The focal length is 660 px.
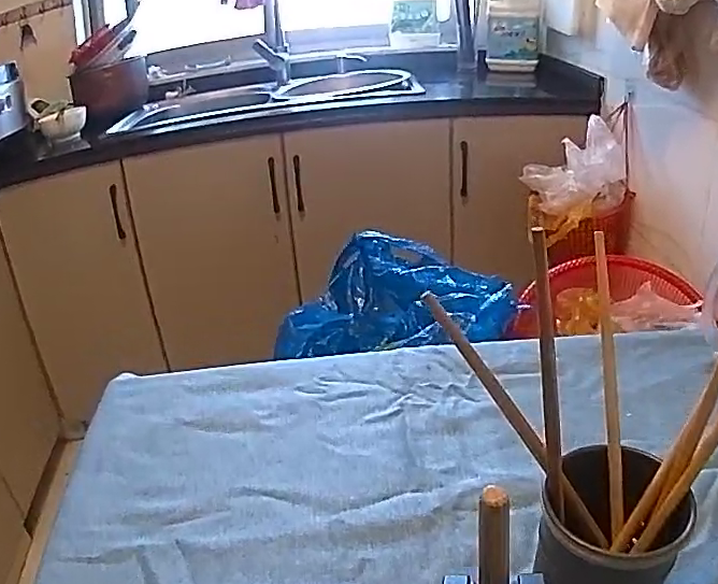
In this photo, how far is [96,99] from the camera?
164.3 cm

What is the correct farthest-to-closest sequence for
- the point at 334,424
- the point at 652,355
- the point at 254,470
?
the point at 652,355
the point at 334,424
the point at 254,470

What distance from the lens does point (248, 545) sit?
42.2cm

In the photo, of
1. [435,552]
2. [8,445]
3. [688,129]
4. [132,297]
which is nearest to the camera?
[435,552]

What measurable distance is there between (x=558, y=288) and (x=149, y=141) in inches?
37.04

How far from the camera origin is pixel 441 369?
59.5cm

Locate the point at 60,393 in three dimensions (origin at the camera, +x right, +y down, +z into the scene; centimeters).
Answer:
(-82.6, 23.4, 167.1)

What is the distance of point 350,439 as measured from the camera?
0.517m

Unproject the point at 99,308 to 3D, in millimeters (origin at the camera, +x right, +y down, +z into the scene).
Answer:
(-650, 16, 1566)

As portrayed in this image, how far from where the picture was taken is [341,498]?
1.499 ft

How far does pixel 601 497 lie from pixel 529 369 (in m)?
0.258

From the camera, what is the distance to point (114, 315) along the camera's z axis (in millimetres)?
1580

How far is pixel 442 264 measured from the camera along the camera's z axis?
0.972 metres

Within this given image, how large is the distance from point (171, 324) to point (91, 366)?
0.867ft

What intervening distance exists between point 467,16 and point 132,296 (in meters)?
1.172

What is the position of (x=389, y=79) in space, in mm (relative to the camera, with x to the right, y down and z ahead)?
(59, -544, 1631)

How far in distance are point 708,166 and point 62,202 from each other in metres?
1.341

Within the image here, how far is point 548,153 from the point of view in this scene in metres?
1.457

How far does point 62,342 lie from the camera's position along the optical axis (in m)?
1.600

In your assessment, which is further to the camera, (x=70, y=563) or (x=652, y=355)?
(x=652, y=355)

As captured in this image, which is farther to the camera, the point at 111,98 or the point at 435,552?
the point at 111,98

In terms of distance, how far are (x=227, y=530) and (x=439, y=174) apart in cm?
115.2

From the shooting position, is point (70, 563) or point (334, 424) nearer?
point (70, 563)
